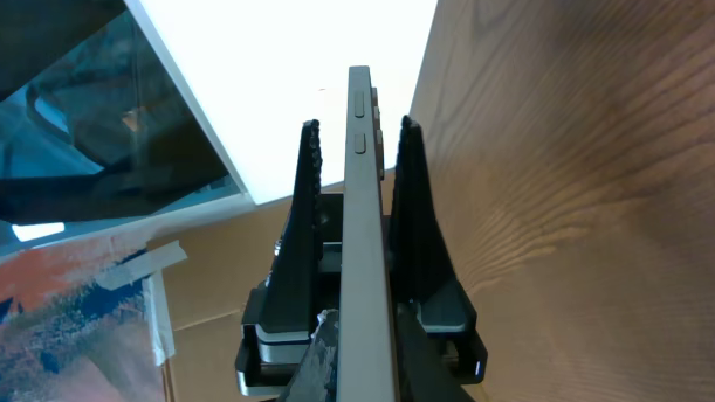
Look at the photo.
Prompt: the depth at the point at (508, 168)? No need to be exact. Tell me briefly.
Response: The depth of the point at (508, 168) is 45 cm.

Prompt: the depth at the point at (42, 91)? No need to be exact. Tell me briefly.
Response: The depth of the point at (42, 91) is 50 cm.

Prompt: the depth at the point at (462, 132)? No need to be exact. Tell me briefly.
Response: The depth of the point at (462, 132) is 53 cm.

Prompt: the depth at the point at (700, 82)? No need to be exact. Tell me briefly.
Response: The depth of the point at (700, 82) is 22 cm.

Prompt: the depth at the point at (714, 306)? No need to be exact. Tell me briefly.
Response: The depth of the point at (714, 306) is 25 cm.

